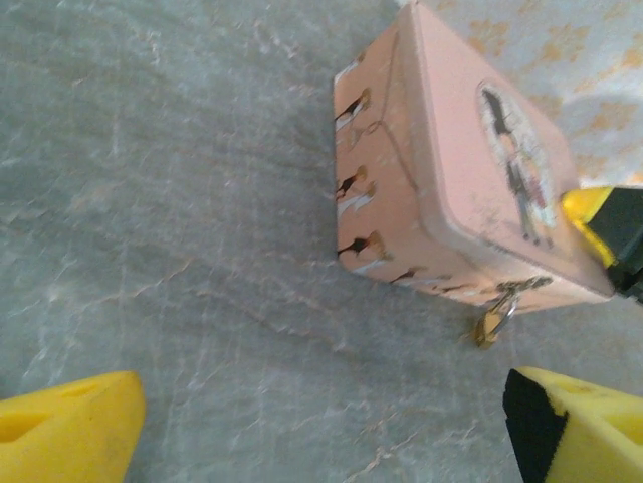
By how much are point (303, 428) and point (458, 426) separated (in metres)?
0.140

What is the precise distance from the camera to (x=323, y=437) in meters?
0.214

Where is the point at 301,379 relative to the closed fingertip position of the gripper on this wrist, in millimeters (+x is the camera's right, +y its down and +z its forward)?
(-9, 41, 124)

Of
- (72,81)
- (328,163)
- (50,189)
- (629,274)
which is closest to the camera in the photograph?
(50,189)

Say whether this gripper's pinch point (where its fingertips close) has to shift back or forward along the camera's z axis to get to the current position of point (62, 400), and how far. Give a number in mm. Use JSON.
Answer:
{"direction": "back", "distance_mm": 18}

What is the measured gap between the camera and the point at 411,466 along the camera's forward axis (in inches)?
9.74

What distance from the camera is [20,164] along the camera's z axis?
0.539 feet

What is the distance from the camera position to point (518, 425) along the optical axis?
0.087 meters

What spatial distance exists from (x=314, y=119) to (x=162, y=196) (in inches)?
5.48

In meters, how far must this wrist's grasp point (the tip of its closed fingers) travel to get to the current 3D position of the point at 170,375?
0.108

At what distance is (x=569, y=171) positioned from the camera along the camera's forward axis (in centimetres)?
36.5

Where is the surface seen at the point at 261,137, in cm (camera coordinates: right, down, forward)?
(-3.5, -6.8, 25.5)

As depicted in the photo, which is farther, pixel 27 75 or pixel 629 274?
pixel 629 274

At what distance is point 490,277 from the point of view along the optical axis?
10.56 inches

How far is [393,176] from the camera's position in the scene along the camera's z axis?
9.21 inches

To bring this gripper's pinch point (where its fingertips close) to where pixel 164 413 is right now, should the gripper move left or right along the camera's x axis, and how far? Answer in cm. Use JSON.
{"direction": "left", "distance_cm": 6.7}

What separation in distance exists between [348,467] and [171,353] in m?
0.119

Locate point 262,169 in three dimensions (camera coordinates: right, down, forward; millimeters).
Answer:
(-34, -45, 247)

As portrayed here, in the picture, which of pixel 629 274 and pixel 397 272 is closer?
pixel 397 272

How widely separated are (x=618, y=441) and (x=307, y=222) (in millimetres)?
208

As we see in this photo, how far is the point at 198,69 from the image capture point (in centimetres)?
23.9

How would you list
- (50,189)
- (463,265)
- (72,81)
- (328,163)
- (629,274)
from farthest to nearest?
(629,274), (328,163), (463,265), (72,81), (50,189)

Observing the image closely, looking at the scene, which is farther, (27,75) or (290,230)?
(290,230)

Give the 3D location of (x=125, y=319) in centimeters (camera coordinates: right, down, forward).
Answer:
(-8.4, 3.4, 17.1)

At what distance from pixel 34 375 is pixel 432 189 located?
7.69 inches

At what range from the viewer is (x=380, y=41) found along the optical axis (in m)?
0.280

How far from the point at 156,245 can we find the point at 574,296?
0.999 ft
